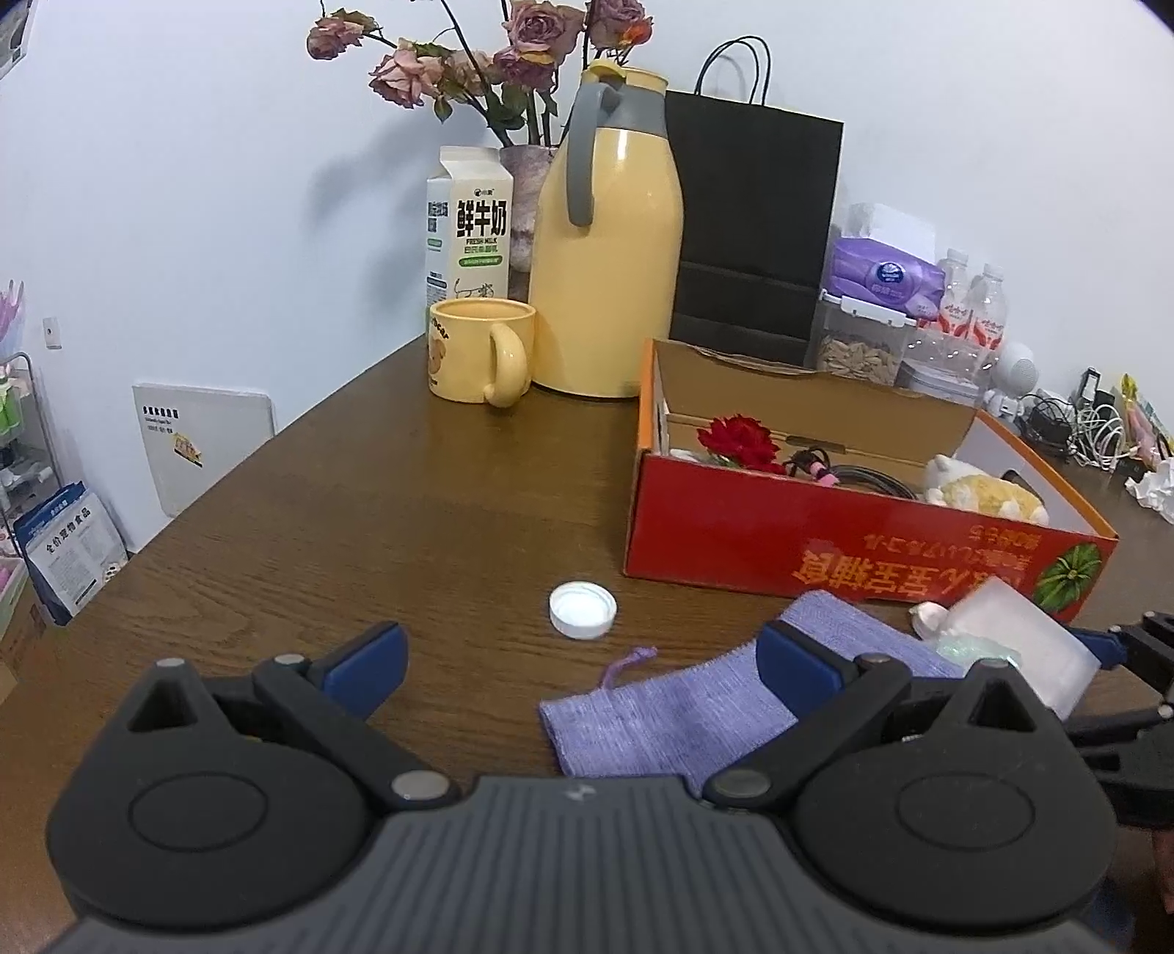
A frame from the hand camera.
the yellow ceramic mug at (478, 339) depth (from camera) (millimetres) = 435
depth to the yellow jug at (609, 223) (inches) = 16.7
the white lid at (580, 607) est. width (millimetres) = 30
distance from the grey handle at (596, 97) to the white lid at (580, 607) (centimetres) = 37.2
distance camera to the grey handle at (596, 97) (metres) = 0.347
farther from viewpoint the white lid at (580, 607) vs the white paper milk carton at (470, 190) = white paper milk carton
